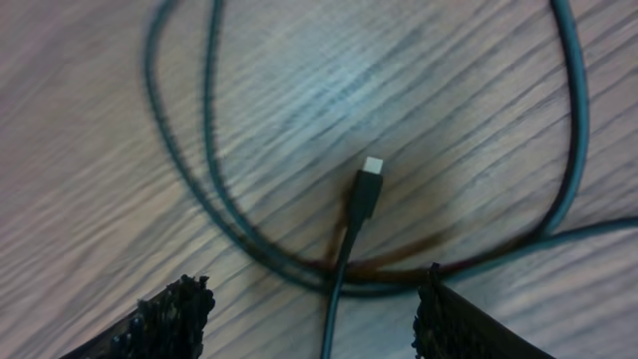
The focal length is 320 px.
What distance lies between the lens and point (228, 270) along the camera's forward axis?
165 mm

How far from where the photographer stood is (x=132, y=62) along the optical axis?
0.166 meters

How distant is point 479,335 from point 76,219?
198mm

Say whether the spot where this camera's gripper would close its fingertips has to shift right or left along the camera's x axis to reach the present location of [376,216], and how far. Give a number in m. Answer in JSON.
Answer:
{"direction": "right", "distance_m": 0.029}

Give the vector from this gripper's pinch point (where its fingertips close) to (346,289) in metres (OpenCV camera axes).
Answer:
(0.015, 0.020, 0.063)

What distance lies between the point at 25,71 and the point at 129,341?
0.190 m

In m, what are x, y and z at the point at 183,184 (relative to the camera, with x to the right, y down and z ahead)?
(-0.068, 0.004, 0.165)

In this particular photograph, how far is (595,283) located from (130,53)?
0.248 meters

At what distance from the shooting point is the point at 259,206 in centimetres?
16.1

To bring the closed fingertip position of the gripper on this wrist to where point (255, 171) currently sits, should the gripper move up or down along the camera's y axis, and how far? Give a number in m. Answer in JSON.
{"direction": "up", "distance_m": 0.038}

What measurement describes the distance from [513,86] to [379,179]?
7.3cm

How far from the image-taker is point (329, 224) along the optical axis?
0.157m

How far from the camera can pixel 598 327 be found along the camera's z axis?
144 millimetres

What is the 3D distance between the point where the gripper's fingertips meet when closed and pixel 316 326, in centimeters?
7.6

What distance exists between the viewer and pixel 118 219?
0.171 meters

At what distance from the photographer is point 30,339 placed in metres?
0.182

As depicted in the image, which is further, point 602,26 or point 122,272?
point 122,272

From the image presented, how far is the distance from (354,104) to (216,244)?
0.098 metres

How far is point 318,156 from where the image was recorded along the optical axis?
6.13 inches

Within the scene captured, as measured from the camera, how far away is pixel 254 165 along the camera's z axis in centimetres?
16.0

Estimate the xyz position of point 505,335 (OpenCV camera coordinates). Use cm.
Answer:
(3.7, 3.0, 6.2)

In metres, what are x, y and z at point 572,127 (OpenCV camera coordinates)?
(0.113, -0.022, 0.140)

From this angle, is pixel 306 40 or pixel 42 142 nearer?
pixel 306 40

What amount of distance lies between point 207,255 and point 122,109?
0.089m
